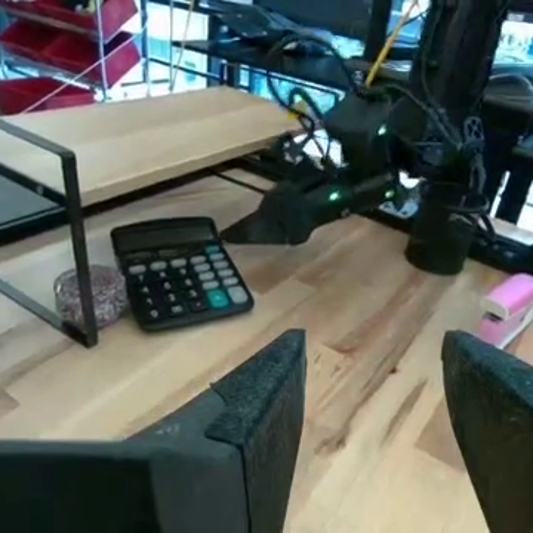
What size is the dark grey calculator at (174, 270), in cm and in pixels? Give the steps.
Physical span ≈ 11.2 cm
Edge pixels: (127, 283), (229, 257)
Apparent span = √((229 − 127)² + (283 − 257)²) = 105 px
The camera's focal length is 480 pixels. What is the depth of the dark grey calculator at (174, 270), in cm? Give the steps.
Distance from the camera = focal length × physical span ÷ apparent span = 480 × 11.2 ÷ 105 = 51.2 cm
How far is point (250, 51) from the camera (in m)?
2.875
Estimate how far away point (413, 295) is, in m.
0.604
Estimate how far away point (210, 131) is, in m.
0.559
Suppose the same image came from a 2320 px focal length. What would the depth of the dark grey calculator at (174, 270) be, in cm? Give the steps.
Distance from the camera = focal length × physical span ÷ apparent span = 2320 × 11.2 ÷ 105 = 247.5 cm
